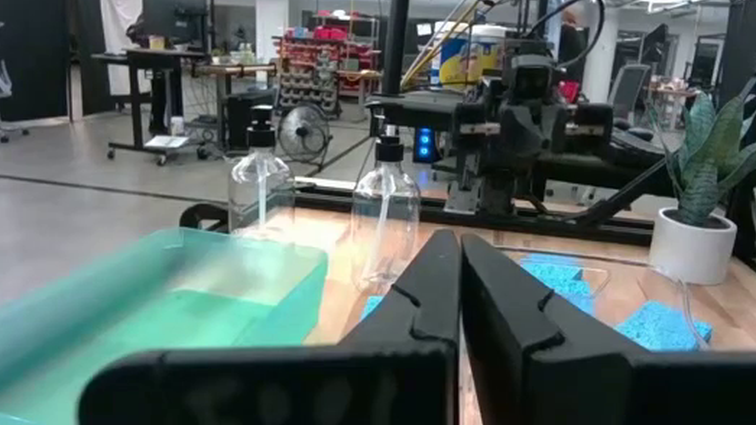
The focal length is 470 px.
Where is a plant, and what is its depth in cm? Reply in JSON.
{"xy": [707, 165], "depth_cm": 60.0}
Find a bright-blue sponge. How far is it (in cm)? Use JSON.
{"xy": [655, 327], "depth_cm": 49.7}
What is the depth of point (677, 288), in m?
0.586
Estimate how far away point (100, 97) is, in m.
3.835
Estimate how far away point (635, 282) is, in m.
0.595
